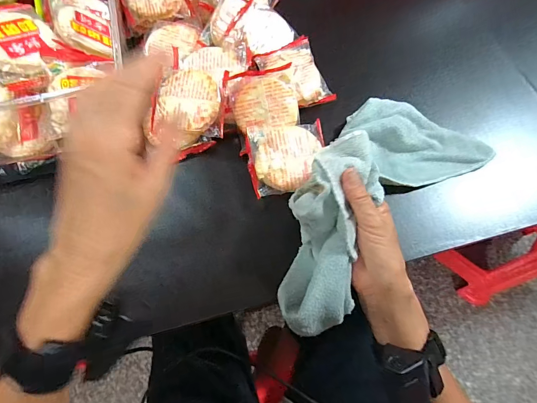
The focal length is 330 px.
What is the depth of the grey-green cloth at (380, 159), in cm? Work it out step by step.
Edge pixels: (462, 133), (287, 325)
True size ~ 28.6 cm
Size in the image = sqrt((462 - 287)**2 + (325 - 133)**2) = 260 px
Distance = focal length * true size / size in the image = 330 * 28.6 / 260 = 36.3 cm
